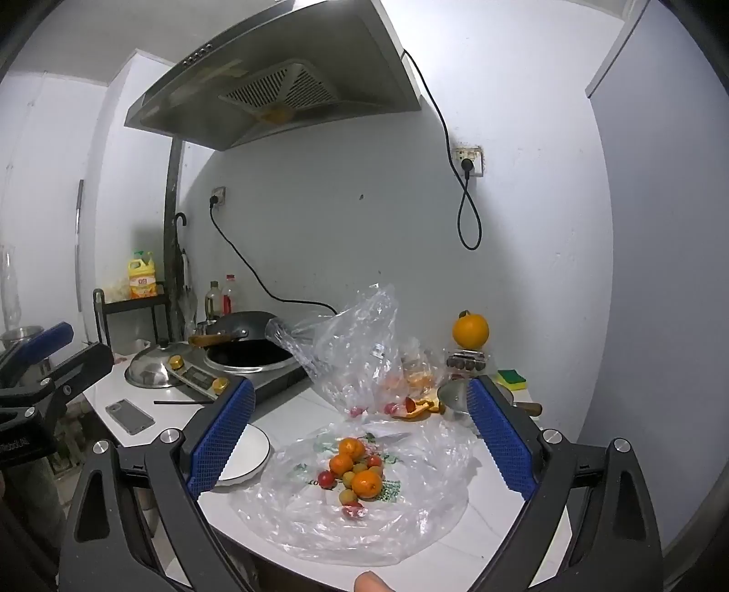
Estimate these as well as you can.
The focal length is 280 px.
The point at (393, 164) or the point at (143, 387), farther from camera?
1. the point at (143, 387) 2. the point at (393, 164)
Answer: 2
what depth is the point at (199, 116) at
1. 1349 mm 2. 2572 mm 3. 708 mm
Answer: 3
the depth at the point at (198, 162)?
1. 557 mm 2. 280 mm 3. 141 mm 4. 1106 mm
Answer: 4
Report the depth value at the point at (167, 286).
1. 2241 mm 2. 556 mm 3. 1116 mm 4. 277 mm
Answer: 3
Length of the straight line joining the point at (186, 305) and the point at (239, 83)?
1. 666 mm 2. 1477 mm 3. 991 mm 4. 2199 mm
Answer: 3
